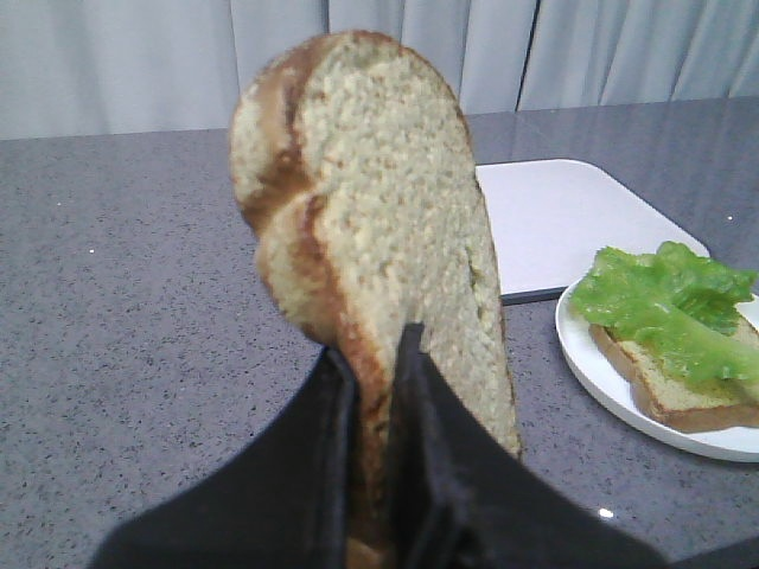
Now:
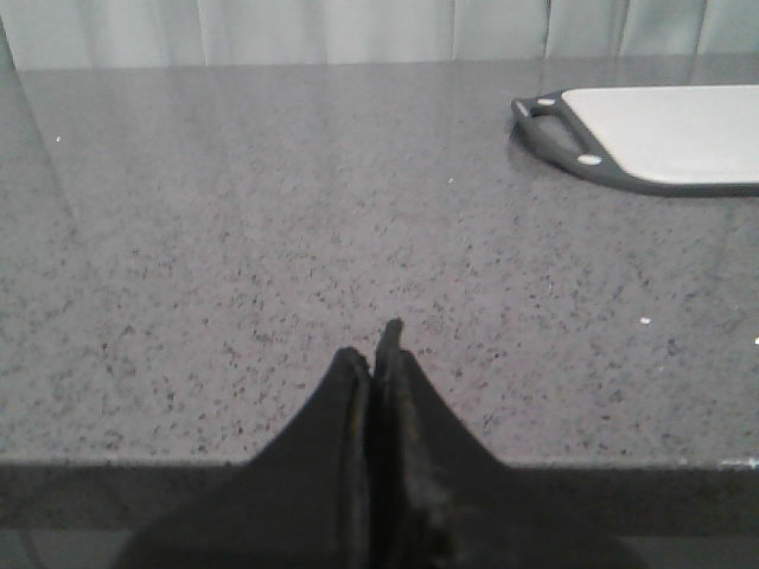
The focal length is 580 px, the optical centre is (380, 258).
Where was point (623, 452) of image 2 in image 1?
out of view
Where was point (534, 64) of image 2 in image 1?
hidden
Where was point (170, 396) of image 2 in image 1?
out of view
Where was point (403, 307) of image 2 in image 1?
hidden
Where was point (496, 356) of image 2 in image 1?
hidden
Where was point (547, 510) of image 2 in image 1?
on the gripper
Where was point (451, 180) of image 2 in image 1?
[239, 312]
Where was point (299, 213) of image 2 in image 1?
[86, 381]
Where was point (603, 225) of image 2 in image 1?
hidden
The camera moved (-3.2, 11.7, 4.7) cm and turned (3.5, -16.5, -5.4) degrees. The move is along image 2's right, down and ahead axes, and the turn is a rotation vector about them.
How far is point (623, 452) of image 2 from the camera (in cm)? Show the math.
Match in image 1: out of view, so can't triangulate
Estimated depth ≈ 19.6 cm
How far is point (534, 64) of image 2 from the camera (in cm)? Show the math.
Match in image 1: hidden, so can't triangulate
Estimated depth ≈ 70.0 cm
